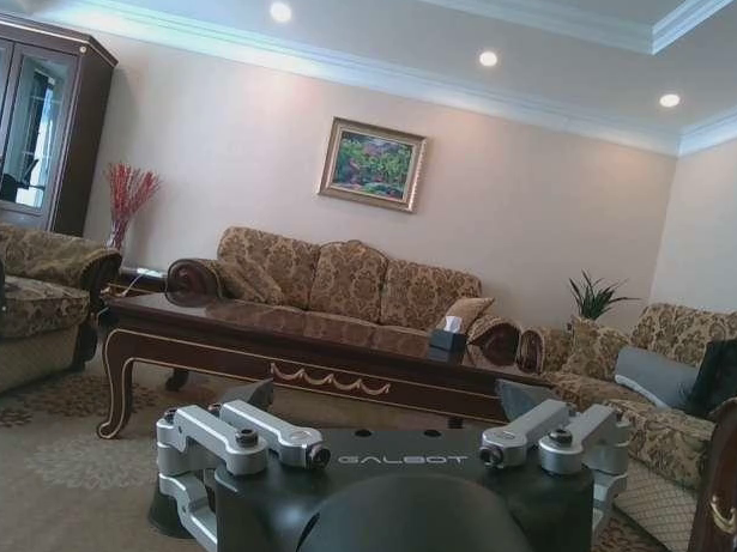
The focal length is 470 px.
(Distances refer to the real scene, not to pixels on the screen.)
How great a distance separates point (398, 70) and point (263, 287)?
2158 mm

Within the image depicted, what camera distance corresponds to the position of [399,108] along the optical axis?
389.9 cm

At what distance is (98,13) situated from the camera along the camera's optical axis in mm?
3696

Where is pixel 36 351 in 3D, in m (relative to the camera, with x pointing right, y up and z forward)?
(-1.426, -0.325, 1.979)

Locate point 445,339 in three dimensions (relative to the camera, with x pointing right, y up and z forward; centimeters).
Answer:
(34.8, -29.0, 213.8)

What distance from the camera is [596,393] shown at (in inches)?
84.80

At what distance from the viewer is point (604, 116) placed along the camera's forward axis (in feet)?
13.126

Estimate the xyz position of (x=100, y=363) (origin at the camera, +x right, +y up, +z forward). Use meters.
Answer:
(-1.497, -0.489, 2.577)

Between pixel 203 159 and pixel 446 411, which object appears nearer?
pixel 446 411

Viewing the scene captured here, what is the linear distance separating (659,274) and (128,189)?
4421 mm

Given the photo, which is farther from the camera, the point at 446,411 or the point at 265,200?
the point at 265,200

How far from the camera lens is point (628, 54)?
10.061ft

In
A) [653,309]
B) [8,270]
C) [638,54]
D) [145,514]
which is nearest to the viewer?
[145,514]

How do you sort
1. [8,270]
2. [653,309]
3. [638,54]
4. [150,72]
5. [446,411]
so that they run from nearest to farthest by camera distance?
[446,411], [8,270], [653,309], [638,54], [150,72]

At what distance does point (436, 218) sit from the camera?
3934mm

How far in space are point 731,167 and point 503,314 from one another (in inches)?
78.56

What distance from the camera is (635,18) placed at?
2.909 meters

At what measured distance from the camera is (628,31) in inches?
117.50

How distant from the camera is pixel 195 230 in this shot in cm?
380.7

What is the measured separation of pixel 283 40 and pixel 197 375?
8.951ft

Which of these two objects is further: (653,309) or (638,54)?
(638,54)

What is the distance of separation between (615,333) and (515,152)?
76.64 inches

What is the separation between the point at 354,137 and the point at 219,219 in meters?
1.291
